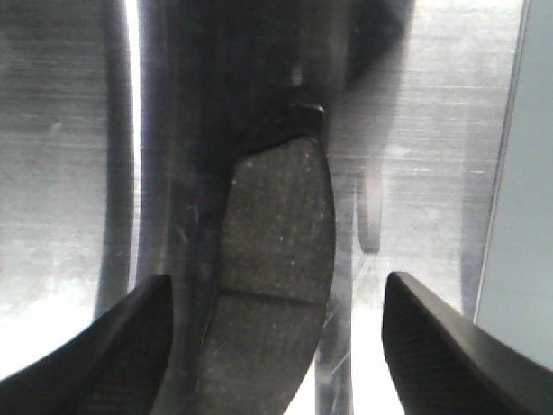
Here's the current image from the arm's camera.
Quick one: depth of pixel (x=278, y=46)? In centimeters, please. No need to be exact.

13 centimeters.

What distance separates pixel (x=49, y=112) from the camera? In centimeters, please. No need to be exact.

13 centimeters.

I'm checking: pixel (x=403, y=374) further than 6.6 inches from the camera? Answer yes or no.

No.

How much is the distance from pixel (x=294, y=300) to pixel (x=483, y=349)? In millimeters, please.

67 millimeters.

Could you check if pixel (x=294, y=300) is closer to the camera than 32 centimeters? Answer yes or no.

Yes.

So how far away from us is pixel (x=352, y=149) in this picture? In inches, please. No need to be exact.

5 inches.

